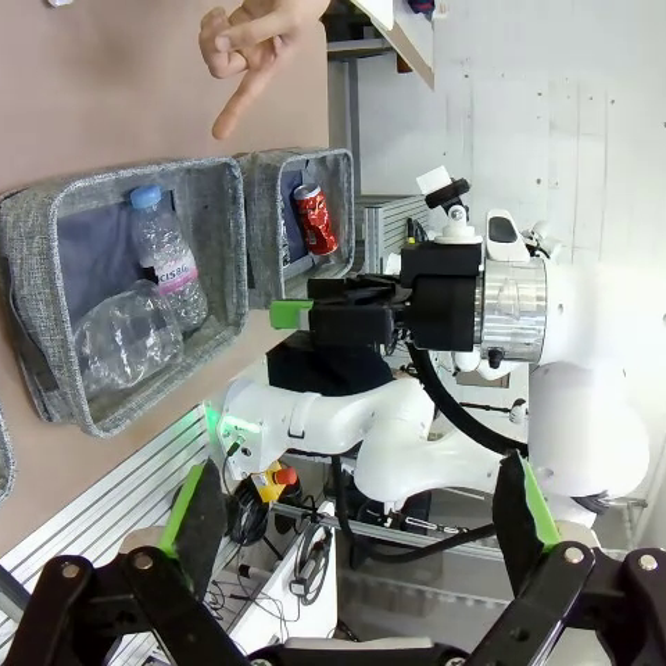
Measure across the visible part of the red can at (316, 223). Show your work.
Actual size ≈ 13.3 cm
Endpoints: (305, 184), (325, 254)
Size in the image = √((325 − 305)² + (254 − 184)²) = 73 px
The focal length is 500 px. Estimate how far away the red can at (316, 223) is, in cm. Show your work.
Depth = focal length × actual size ÷ size in the image = 500 × 13.3 ÷ 73 = 91.1 cm
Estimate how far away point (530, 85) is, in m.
2.905
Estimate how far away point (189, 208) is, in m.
0.585
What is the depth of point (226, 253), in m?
0.600
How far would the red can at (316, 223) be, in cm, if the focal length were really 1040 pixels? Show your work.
Depth = focal length × actual size ÷ size in the image = 1040 × 13.3 ÷ 73 = 189.5 cm
